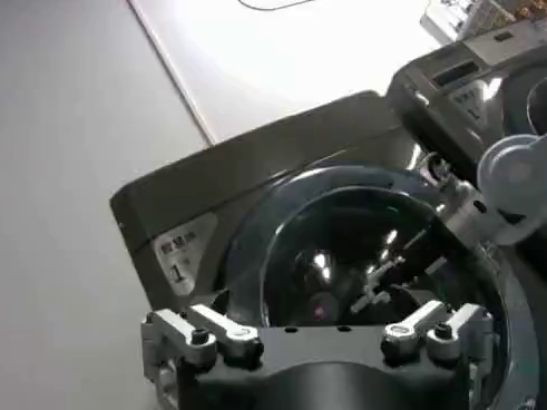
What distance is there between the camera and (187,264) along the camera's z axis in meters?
0.648

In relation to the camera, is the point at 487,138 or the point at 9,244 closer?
the point at 487,138

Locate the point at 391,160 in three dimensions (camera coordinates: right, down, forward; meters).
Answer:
(0.259, -0.096, 0.792)

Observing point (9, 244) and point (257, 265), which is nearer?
point (257, 265)

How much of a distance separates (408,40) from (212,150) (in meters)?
2.118

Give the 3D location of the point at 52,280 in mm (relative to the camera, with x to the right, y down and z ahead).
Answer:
(-816, 280, 1405)

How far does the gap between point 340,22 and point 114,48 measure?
4.588 feet

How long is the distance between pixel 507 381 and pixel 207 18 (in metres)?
2.433

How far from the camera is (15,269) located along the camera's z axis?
1.418 m

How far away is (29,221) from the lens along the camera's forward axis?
152.6cm

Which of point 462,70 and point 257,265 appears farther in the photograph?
point 462,70

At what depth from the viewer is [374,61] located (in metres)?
2.225

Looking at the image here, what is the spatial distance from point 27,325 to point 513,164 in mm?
1523

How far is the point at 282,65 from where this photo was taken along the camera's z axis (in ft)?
7.080

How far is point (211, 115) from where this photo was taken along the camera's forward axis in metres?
1.926

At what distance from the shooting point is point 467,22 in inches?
81.36

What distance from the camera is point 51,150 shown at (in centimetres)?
171.4

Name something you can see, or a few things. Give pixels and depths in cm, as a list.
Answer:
- door [318,246]: 69.1 cm
